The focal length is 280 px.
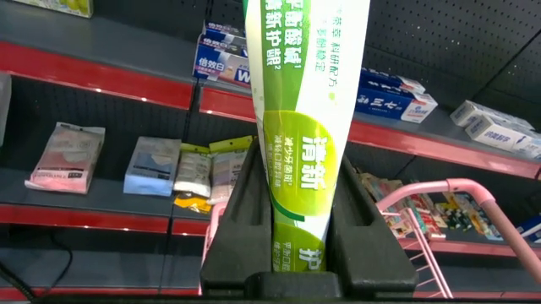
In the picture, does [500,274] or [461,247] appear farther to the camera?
[500,274]

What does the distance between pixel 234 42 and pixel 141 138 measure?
1.608 feet

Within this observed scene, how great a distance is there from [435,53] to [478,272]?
4.299 ft

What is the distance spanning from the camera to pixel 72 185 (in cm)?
67.6

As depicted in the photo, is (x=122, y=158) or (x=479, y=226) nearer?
(x=122, y=158)

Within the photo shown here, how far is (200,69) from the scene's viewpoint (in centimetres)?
44.7

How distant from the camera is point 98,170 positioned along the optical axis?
2.474 ft

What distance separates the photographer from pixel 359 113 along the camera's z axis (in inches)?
21.90

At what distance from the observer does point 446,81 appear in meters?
0.873

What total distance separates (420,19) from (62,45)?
0.797 metres

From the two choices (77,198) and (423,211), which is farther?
(423,211)

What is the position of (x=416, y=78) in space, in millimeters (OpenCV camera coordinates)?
(461, -232, 851)

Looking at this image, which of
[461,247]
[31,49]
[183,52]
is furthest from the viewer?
[461,247]

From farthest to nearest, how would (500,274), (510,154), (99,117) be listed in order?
1. (500,274)
2. (99,117)
3. (510,154)

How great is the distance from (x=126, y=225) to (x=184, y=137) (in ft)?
1.050

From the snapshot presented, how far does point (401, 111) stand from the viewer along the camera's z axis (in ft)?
1.923

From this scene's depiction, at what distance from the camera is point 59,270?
912mm

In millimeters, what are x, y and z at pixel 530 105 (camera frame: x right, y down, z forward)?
(931, -175, 977)

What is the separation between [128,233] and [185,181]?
1.542 ft

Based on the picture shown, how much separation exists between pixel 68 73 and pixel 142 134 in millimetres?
504

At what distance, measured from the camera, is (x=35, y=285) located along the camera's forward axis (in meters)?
0.870

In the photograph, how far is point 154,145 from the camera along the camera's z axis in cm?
81.3

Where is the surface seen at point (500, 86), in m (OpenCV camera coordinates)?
(0.771, -0.224, 0.909)
